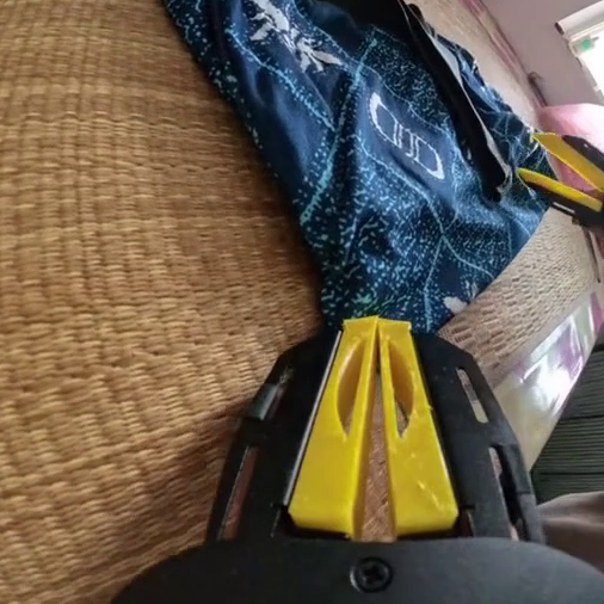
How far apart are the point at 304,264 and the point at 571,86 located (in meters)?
2.01

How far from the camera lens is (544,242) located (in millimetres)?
482

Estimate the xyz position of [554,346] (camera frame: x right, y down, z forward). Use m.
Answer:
(0.381, 0.067, 0.407)

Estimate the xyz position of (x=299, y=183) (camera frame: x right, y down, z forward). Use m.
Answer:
(-0.003, -0.062, 0.172)

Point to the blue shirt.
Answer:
(368, 151)

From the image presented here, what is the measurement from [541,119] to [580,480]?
2026 mm

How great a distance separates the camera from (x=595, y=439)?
49.93 inches

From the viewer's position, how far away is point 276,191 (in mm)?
182

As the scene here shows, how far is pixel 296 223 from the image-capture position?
0.18m

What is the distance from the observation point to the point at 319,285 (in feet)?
0.61

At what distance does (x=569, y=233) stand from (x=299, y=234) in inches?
33.31

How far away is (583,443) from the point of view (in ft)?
4.36

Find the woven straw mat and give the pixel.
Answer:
[20,271]

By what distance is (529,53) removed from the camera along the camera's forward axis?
1.26 metres

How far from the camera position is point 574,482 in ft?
4.56
